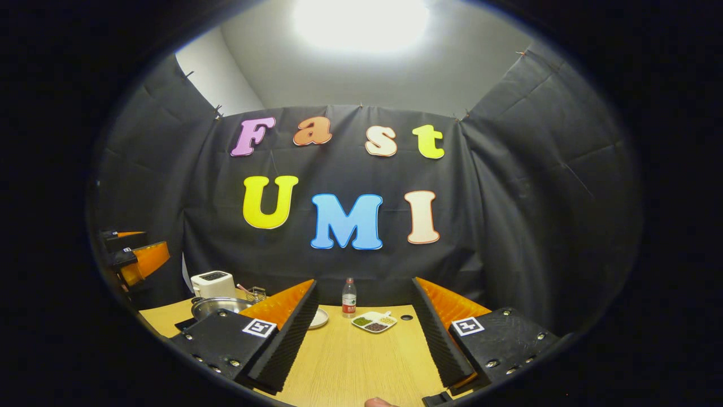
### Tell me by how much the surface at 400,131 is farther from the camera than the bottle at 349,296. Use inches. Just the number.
12.9

